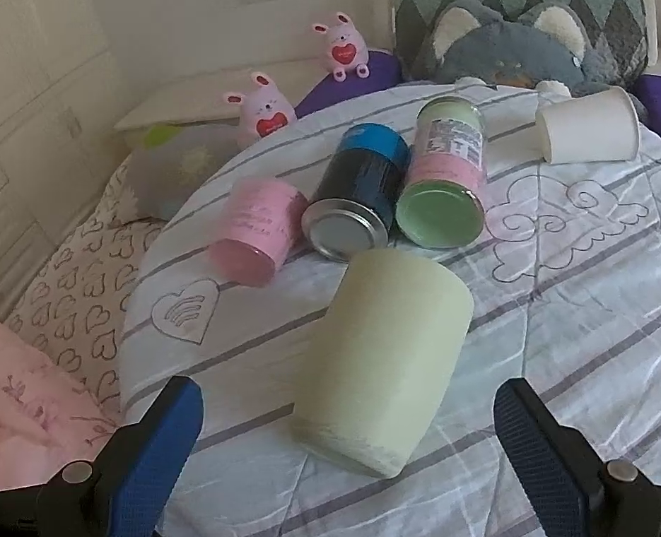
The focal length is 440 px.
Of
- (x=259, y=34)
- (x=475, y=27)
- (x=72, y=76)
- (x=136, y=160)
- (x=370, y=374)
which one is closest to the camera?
(x=370, y=374)

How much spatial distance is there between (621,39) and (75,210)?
2.148 m

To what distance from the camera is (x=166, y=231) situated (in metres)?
0.432

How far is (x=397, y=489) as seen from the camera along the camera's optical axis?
0.674 feet

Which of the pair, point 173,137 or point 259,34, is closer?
point 173,137

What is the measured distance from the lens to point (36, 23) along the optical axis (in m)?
1.333

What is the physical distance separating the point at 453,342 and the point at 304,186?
0.834 feet

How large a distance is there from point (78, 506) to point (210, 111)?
4.604ft

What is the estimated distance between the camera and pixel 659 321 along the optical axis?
22.4cm

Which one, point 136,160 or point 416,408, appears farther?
point 136,160

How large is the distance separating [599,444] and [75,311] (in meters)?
1.229

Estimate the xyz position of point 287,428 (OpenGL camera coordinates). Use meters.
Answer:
(-0.026, -0.095, -0.247)

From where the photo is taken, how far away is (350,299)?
0.222 m

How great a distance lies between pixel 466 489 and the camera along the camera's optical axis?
19.5 centimetres

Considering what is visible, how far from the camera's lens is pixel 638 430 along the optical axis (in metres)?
0.184

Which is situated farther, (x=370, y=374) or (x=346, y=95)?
(x=346, y=95)

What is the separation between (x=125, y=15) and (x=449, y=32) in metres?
1.499

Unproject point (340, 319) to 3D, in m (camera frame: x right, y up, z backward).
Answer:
(0.005, -0.025, -0.218)

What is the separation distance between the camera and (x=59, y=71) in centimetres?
151.9

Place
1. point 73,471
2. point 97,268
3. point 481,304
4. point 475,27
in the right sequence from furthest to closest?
point 97,268 > point 475,27 > point 481,304 > point 73,471

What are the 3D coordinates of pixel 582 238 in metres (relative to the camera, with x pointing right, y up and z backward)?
(0.191, 0.023, -0.292)

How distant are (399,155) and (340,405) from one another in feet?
0.742

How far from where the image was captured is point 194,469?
24.0 cm
